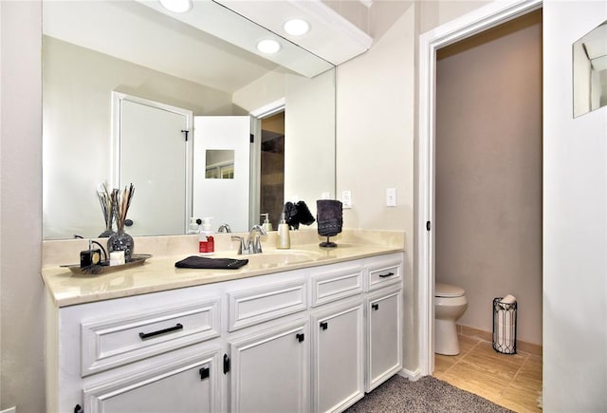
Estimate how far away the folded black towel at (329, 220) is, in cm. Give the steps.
Edges: (329, 199), (329, 237)
Physical span ≈ 24.5 cm
Span in pixels = 237 - 199 = 38 px
Focal length ≈ 310 px
Distance = focal length * physical span / span in pixels = 310 * 24.5 / 38 = 199.9 cm
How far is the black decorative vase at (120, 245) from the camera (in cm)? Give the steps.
Edges: (126, 232), (126, 261)
Physical span ≈ 11.8 cm
Span in pixels = 261 - 232 = 29 px
Distance = focal length * physical span / span in pixels = 310 * 11.8 / 29 = 126.1 cm
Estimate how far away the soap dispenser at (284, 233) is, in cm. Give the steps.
Edges: (283, 212), (283, 249)
Physical span ≈ 23.4 cm
Span in pixels = 249 - 212 = 37 px
Distance = focal length * physical span / span in pixels = 310 * 23.4 / 37 = 196.1 cm
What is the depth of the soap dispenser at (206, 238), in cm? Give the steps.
Edges: (206, 217), (206, 254)
Physical span ≈ 19.3 cm
Span in pixels = 254 - 217 = 37 px
Distance = focal length * physical span / span in pixels = 310 * 19.3 / 37 = 161.7 cm
